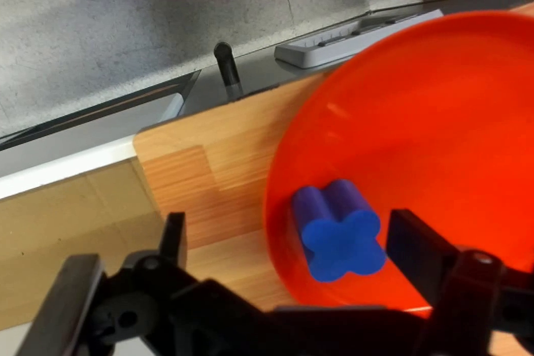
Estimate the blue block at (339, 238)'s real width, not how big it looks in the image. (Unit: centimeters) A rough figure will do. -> Looks like 4 centimeters.
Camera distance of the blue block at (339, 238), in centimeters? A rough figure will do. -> About 17 centimeters.
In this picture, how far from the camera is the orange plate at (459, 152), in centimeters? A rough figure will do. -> Roughly 19 centimeters from the viewpoint.
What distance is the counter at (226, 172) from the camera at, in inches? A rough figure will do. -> Around 8 inches.
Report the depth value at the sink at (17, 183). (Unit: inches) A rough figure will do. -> Close to 9 inches.
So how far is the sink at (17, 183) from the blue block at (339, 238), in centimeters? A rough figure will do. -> About 19 centimeters apart.
